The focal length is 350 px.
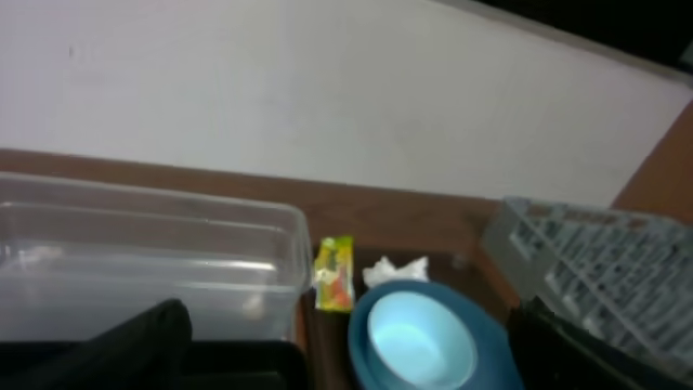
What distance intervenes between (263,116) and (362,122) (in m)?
0.178

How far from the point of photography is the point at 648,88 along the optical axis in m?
0.780

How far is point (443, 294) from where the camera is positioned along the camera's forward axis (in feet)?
1.493

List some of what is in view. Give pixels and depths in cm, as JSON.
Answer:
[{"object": "plain white wall", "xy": [325, 98], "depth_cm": 60.8}]

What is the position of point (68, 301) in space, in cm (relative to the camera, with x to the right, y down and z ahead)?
(-22.1, 8.4, 27.4)

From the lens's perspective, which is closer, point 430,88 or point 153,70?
point 153,70

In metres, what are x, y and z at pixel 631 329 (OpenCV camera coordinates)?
(0.337, 0.160, 0.414)

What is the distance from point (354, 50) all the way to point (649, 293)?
662 mm

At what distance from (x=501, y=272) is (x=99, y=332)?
0.562 metres

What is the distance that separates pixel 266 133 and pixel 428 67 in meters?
0.309

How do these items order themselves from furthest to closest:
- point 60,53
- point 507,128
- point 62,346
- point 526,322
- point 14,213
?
point 507,128
point 60,53
point 14,213
point 62,346
point 526,322

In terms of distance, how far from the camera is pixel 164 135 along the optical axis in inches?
22.59

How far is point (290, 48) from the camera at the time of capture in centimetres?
54.9

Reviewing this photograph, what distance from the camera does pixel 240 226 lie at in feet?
1.390

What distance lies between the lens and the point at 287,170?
66.9cm

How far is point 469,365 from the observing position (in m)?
0.369

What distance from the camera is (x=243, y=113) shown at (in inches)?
23.08

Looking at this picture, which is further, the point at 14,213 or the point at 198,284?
the point at 14,213
